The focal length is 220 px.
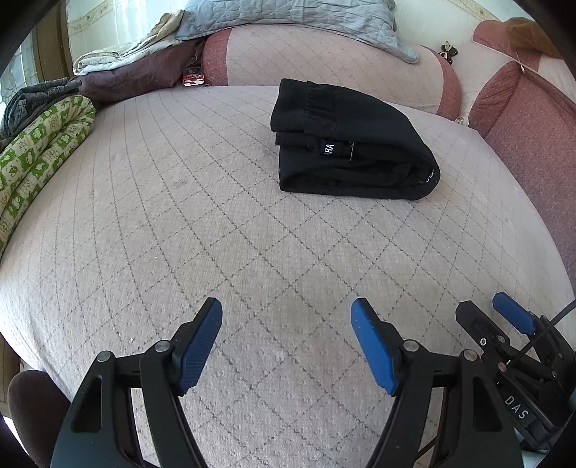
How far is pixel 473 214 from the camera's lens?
0.713 feet

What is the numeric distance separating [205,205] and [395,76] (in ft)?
1.94

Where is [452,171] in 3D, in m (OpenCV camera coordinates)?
(0.271, -0.113, 0.272)

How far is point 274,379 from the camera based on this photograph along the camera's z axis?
11.8cm

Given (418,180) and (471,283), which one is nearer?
(471,283)

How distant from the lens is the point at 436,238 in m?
0.19

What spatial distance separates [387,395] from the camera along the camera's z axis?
0.360ft

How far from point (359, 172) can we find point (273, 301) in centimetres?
15.1

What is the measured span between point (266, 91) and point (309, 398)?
21.16 inches

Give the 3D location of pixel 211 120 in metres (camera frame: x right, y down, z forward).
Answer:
(-0.126, -0.202, 0.315)

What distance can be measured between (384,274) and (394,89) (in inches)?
22.22

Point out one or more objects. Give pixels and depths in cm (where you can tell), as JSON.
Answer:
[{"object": "bed", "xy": [180, 222], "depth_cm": 18.8}, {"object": "grey quilted blanket", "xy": [288, 14]}, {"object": "pants", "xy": [346, 143], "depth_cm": 19.8}, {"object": "green patterned quilt", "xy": [39, 152]}, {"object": "bolster", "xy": [324, 60], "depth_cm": 42.1}]

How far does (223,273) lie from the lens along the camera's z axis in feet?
0.52

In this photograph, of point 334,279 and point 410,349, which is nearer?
point 410,349

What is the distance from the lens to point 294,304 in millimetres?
148

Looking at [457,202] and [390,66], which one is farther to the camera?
[390,66]

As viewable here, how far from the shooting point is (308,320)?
141 mm

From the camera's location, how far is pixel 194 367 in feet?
0.23
